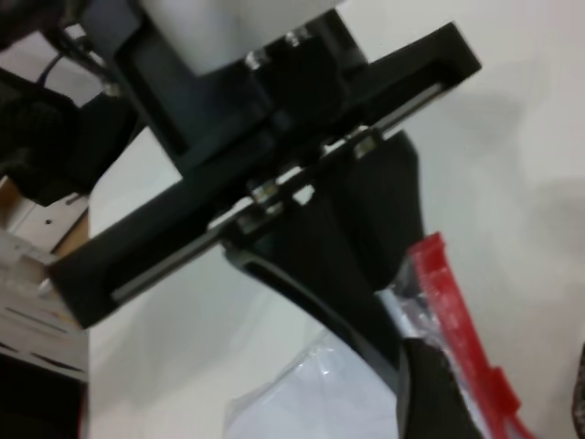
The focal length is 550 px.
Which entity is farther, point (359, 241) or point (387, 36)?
point (387, 36)

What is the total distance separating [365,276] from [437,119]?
0.190 metres

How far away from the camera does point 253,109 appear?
0.463 ft

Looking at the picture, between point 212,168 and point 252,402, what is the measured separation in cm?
21.2

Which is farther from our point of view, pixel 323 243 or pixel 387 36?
pixel 387 36

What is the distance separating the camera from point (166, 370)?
0.401 meters

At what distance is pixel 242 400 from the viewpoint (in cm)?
33.1

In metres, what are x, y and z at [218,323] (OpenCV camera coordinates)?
(-0.047, 0.068, 0.381)

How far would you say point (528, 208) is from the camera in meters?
0.252

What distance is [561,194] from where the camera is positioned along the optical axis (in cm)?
24.2

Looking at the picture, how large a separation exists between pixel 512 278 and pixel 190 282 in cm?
25.6

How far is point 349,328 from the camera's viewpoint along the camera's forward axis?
0.511 feet

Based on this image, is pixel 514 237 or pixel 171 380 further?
pixel 171 380

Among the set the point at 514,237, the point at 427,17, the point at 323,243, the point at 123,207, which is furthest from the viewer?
the point at 123,207

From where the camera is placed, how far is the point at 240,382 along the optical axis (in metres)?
0.339

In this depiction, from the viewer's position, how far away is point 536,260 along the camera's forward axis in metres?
0.238

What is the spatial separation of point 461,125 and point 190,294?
0.761 feet

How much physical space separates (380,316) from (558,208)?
127 mm

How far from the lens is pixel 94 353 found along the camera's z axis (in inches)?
19.51

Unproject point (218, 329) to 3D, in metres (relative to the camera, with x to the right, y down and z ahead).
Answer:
(-0.047, 0.072, 0.378)

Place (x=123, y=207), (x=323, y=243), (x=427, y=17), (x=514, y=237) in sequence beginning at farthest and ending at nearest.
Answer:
(x=123, y=207)
(x=427, y=17)
(x=514, y=237)
(x=323, y=243)

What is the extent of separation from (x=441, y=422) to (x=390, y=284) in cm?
7.2

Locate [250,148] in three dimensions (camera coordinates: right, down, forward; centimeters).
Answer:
(-1.0, -2.0, 14.6)
